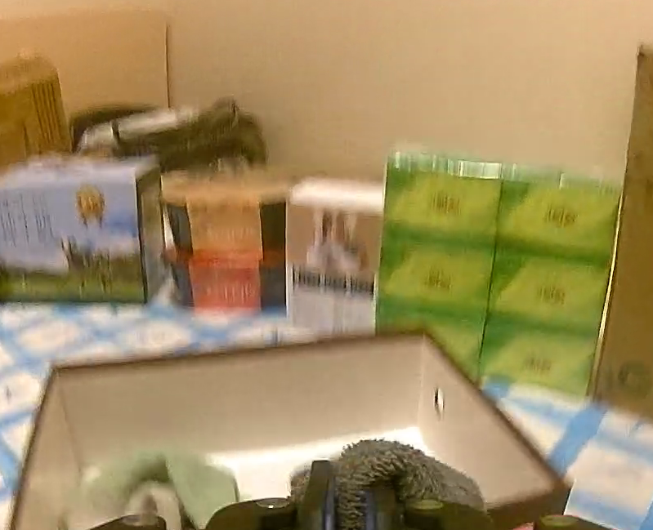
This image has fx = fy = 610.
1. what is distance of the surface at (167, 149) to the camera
The z-distance from the camera to the surface at (167, 149) is 1.45 m.
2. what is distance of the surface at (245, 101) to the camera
The z-distance from the camera to the surface at (245, 101) is 1.72 m.
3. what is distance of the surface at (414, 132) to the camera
The z-distance from the camera to the surface at (414, 132) is 1.37 m.
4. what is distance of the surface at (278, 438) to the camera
The z-distance from the camera to the surface at (278, 438) is 0.56 m.
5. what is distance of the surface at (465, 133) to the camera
The z-distance from the camera to the surface at (465, 133) is 1.28 m.
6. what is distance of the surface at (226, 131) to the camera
The z-distance from the camera to the surface at (226, 131) is 1.59 m.
